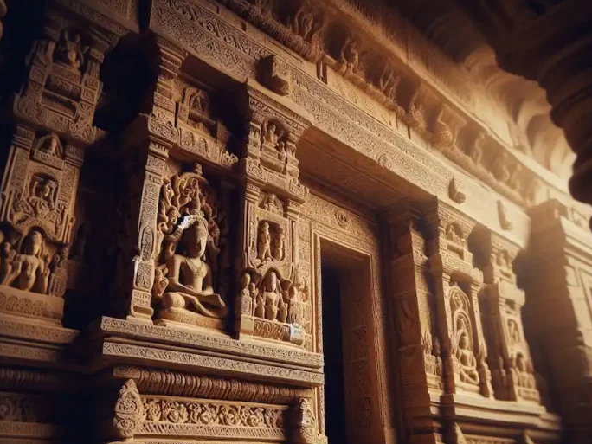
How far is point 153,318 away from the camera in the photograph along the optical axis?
3.02 metres

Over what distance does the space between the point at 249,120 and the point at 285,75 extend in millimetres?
517

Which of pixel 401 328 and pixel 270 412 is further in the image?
pixel 401 328

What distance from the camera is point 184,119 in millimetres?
3685

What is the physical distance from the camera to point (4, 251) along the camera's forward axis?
8.58 feet

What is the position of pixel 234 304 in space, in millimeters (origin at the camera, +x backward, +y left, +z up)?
(-3417, 410, -542)

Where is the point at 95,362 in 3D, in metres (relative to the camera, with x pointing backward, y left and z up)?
(-2.63, 1.04, -0.73)

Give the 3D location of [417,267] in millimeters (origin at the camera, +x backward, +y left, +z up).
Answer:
(-5536, -1243, -466)

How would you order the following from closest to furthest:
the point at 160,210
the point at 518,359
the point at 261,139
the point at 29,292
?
the point at 29,292, the point at 160,210, the point at 261,139, the point at 518,359

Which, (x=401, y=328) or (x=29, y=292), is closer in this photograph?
(x=29, y=292)

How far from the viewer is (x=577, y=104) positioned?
2415 millimetres

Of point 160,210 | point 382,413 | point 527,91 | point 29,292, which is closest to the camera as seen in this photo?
point 29,292

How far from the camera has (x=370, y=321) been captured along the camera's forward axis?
533 cm

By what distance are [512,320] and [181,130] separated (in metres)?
4.69

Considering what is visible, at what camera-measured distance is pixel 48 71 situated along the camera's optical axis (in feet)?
9.98

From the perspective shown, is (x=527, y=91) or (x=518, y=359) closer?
(x=518, y=359)

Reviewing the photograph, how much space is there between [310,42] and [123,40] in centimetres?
193

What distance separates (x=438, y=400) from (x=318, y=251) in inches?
69.1

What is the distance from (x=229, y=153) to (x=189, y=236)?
79 cm

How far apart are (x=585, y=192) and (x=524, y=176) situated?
5.47 meters

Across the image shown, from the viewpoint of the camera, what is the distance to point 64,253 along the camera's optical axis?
287 centimetres

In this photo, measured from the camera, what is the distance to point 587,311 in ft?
23.4

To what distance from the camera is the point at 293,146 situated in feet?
14.0
